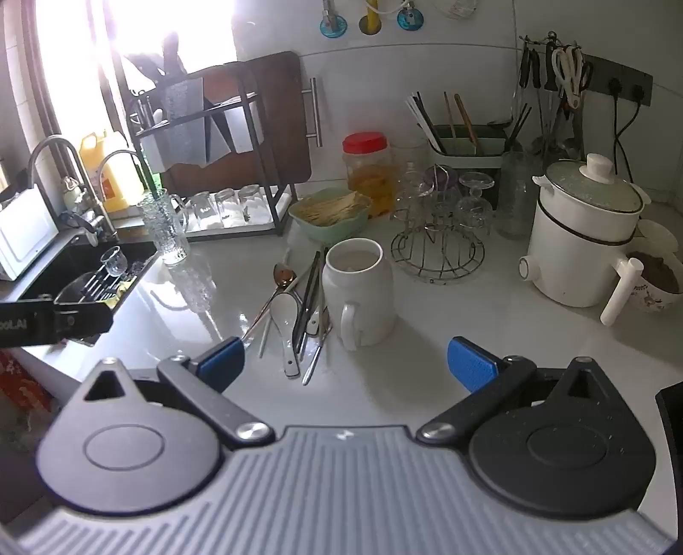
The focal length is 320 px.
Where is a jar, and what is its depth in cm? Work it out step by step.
Position in the image: (371, 170)
Endpoints: (347, 178), (395, 169)
Span in the image = sqrt((395 - 347)^2 + (178 - 169)^2) = 49 px
True span: about 10.1 cm
Distance = focal length * true span / span in the image = 320 * 10.1 / 49 = 66.0 cm
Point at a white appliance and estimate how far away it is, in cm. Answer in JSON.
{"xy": [589, 211], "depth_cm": 30.6}
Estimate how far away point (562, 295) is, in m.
0.396
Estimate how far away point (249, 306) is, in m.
0.502
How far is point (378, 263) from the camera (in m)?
0.347
